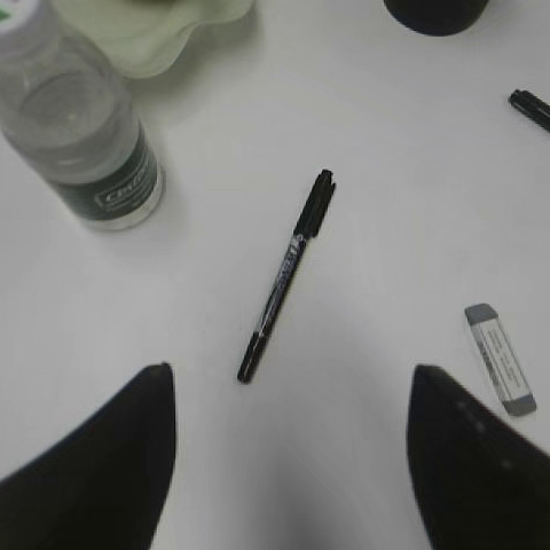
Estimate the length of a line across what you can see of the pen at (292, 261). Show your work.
True size ≈ 14.3 cm
Edge pixels: (241, 382), (331, 172)
Size in the image = √((331 − 241)² + (382 − 172)²) = 228 px
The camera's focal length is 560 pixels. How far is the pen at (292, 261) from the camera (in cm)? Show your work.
Depth = focal length × true size ÷ size in the image = 560 × 14.3 ÷ 228 = 35.1 cm
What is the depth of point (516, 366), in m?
0.330
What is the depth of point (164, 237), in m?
0.352
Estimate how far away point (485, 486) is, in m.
0.080
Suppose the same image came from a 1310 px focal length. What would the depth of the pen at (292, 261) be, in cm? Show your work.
Depth = focal length × true size ÷ size in the image = 1310 × 14.3 ÷ 228 = 82.2 cm
